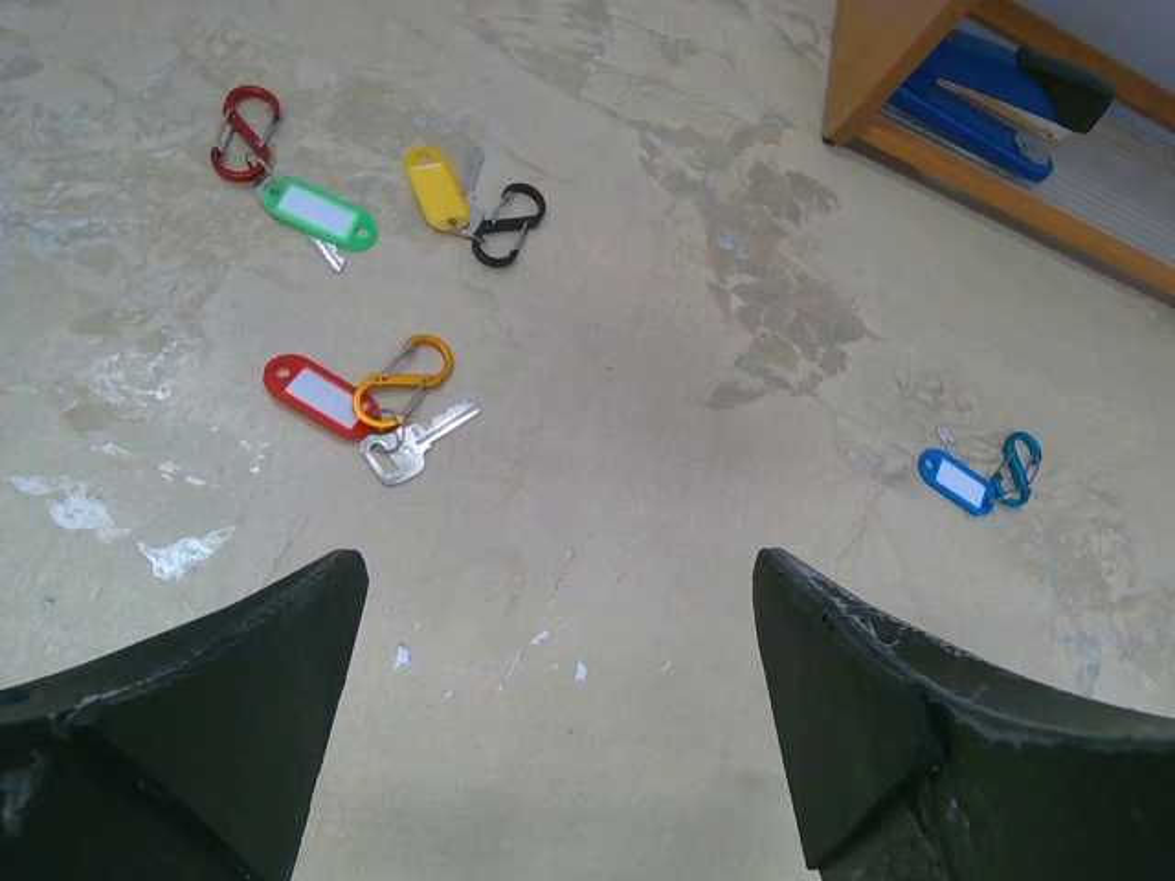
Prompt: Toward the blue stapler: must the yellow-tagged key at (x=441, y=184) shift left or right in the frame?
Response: right

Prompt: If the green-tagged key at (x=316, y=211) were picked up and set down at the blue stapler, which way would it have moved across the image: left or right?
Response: right

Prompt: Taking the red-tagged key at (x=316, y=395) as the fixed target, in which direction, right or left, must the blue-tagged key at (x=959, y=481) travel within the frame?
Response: left

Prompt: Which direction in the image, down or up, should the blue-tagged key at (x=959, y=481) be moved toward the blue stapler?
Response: up

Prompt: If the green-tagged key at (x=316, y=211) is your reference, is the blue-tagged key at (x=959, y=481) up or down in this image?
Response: down

